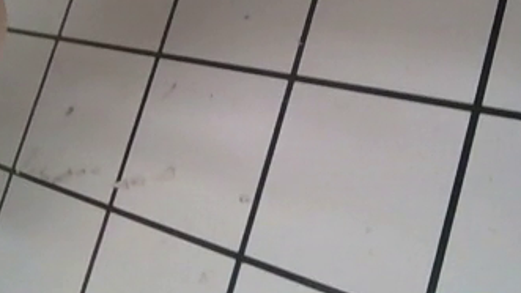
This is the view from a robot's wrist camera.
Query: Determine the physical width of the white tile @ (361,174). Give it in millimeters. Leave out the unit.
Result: 92
